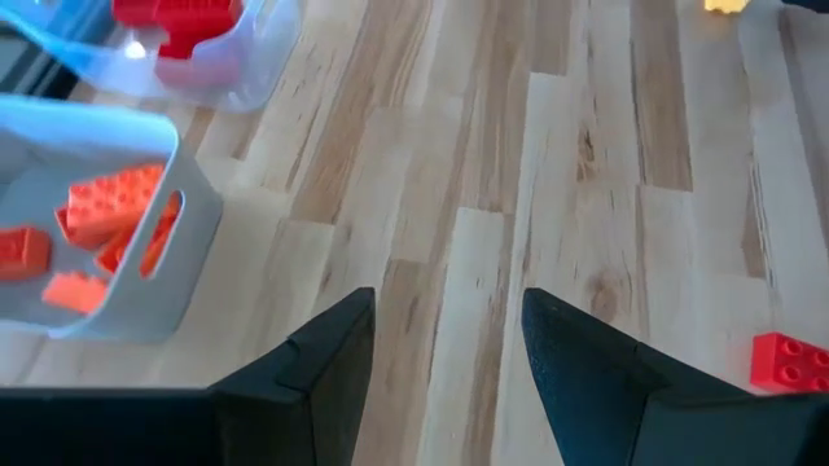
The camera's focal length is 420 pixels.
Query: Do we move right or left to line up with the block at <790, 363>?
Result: right
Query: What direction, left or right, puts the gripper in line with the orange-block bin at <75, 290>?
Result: left
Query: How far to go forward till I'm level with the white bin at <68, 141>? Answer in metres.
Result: 0.215
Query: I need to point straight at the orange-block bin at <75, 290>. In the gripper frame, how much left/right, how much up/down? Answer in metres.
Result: left by 0.230; down by 0.068
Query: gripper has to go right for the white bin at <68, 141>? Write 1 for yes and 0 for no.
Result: 0
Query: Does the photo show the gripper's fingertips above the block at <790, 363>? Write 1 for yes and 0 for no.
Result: 1
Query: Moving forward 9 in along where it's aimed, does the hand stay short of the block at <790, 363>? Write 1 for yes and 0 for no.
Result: 0
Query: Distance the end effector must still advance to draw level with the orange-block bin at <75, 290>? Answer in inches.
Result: 5.6
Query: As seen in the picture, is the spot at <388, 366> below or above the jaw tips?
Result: below
